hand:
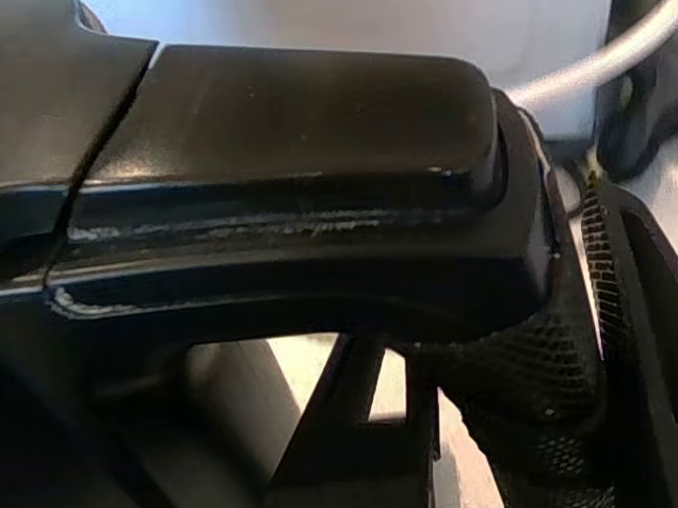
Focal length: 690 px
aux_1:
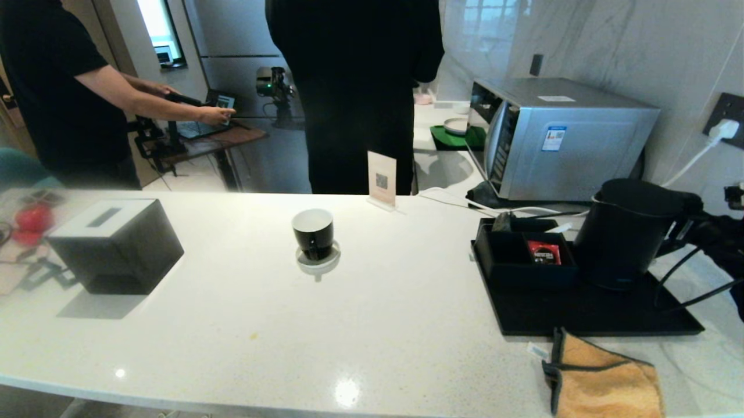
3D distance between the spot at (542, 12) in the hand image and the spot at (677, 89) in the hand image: 0.078 m.
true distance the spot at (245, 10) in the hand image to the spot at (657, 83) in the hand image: 0.204 m.
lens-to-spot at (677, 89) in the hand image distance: 0.310 m.
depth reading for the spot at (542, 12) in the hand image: 0.331 m.
